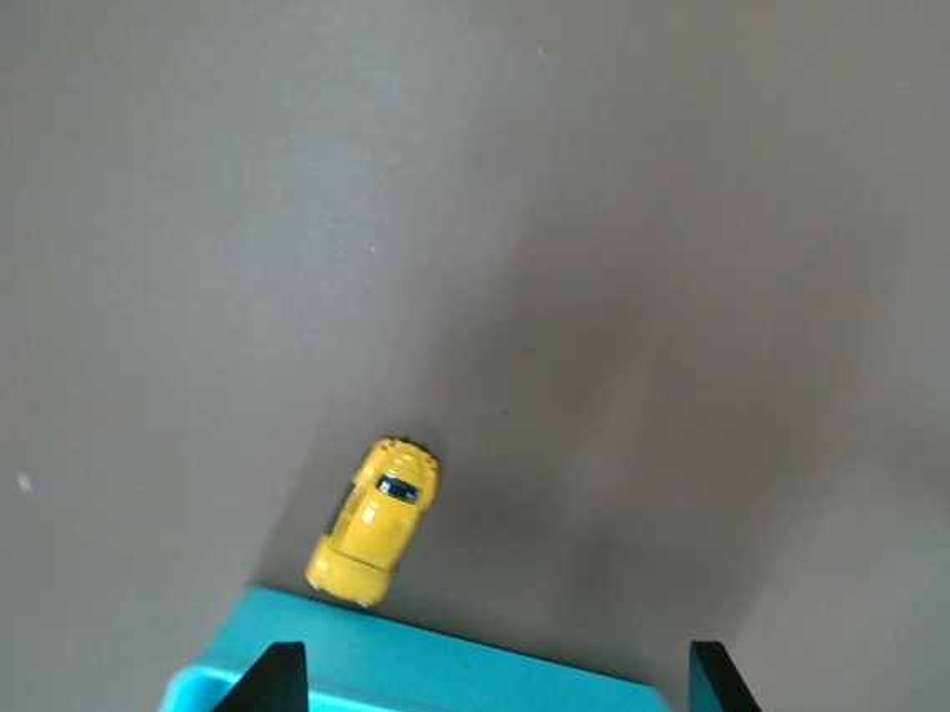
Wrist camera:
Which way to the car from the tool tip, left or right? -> left
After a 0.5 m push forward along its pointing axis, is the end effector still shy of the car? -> no
